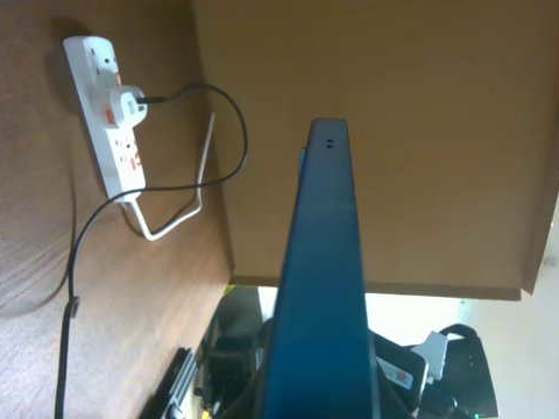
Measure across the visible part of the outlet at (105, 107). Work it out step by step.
True size: about 19.3 cm
Edges: (85, 37), (129, 190)
Apparent size = sqrt((129 - 85)^2 + (190 - 37)^2) = 159 px
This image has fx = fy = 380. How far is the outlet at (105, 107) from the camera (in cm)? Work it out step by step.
Distance from the camera = focal length * true size / apparent size = 380 * 19.3 / 159 = 46.1 cm
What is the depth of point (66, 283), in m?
0.433
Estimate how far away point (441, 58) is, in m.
0.781
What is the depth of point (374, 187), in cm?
90.7
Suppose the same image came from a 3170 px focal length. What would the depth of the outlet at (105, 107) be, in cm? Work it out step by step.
Distance from the camera = focal length * true size / apparent size = 3170 * 19.3 / 159 = 384.8 cm
